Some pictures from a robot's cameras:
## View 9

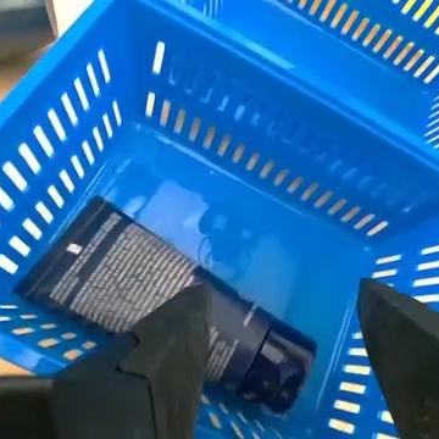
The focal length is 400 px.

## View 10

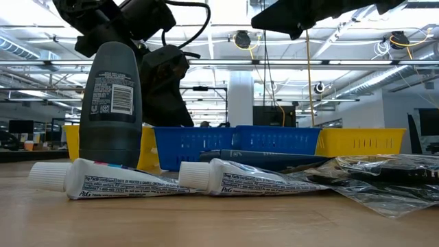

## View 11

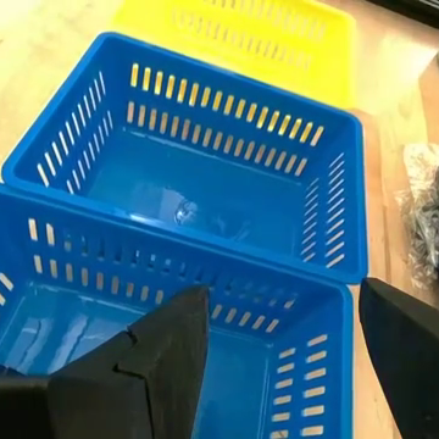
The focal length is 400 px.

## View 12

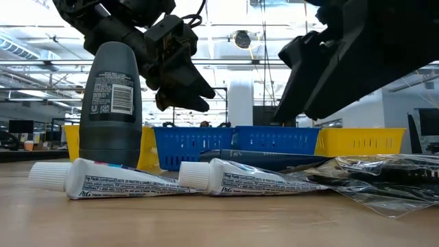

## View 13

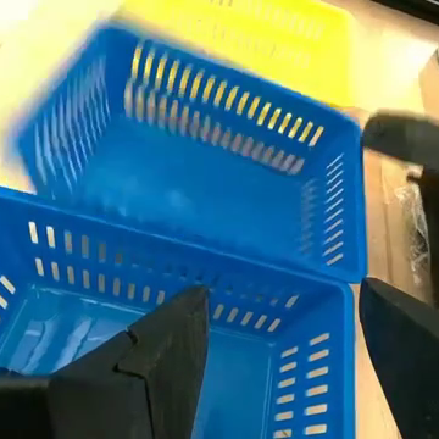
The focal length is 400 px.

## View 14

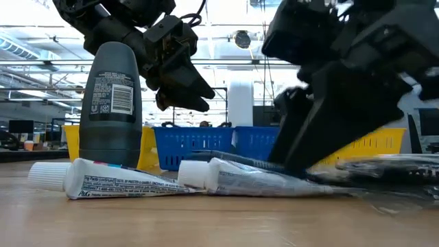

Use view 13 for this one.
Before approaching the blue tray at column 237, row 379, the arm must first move 1.4 cm left and 7.6 cm down.
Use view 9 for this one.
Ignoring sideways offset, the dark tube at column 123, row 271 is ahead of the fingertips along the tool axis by 2.5 cm.
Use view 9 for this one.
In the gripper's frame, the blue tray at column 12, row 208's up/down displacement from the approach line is 1.9 cm up.
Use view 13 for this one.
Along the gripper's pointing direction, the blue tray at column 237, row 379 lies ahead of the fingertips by 5.1 cm.
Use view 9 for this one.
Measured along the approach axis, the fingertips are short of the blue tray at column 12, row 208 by 1.6 cm.
